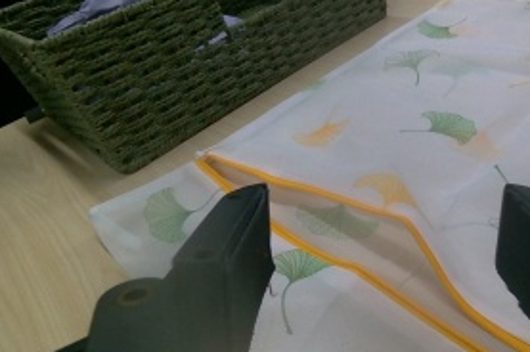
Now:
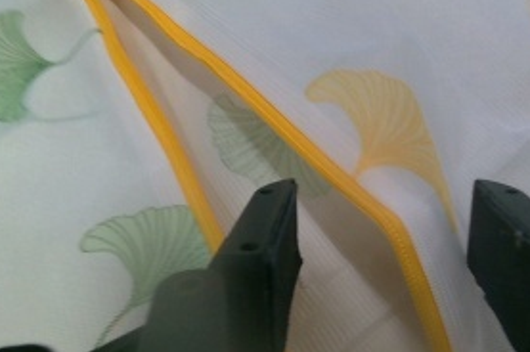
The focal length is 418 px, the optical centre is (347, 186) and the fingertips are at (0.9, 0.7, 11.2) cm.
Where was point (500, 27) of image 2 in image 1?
[433, 156]
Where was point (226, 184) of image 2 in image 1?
[316, 240]
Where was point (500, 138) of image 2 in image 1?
[444, 197]
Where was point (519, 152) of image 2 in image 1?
[456, 205]
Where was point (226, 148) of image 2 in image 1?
[311, 226]
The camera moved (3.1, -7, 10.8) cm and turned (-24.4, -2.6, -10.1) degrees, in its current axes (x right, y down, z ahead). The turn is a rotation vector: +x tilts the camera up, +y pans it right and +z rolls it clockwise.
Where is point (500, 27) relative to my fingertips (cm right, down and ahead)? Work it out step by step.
Match in image 1: (433, 156)
Lens distortion: small
With the camera's turn undone = (433, 156) rotated by (24.4, 2.6, 10.1) degrees = (487, -21)
Disparity in y = -21 - 27 = -48 px
Pixels from centre = -21 - 186 = -207 px
Depth = (focal length · move down - pixels from centre · move ahead) / disparity = (418 · (-7) - (-207) · 10.8) / (-48) = (-2926 - (-2235.6)) / (-48) = -690.4 / (-48) = 14.4 cm
Right of the camera = (x - centre x) · depth / focal length = (500 - 347) · 14.4 / 418 = 5.3 cm
Down from the camera = (y - centre y) · depth / focal length = (27 - 186) · 14.4 / 418 = -5.5 cm
From the fingertips = (right, down, depth) - fingertips = (5.3, -5.5, 14.4) - (0.9, 0.7, 11.2) = (4.4, -6.2, 3.2) cm
Between the fingers? no
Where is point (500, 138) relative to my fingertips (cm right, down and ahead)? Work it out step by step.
Match in image 1: (444, 197)
Lens distortion: small
With the camera's turn undone = (444, 197) rotated by (24.4, 2.6, 10.1) degrees = (486, 31)
Disparity in y = 31 - 138 = -107 px
Pixels from centre = 31 - 186 = -155 px
Depth = (focal length · move down - pixels from centre · move ahead) / disparity = (418 · (-7) - (-155) · 10.8) / (-107) = (-2926 - (-1674)) / (-107) = -1252 / (-107) = 11.7 cm
Right of the camera = (x - centre x) · depth / focal length = (500 - 347) · 11.7 / 418 = 4.3 cm
Down from the camera = (y - centre y) · depth / focal length = (138 - 186) · 11.7 / 418 = -1.3 cm
From the fingertips = (right, down, depth) - fingertips = (4.3, -1.3, 11.7) - (0.9, 0.7, 11.2) = (3.4, -2.0, 0.5) cm
Between the fingers? maybe
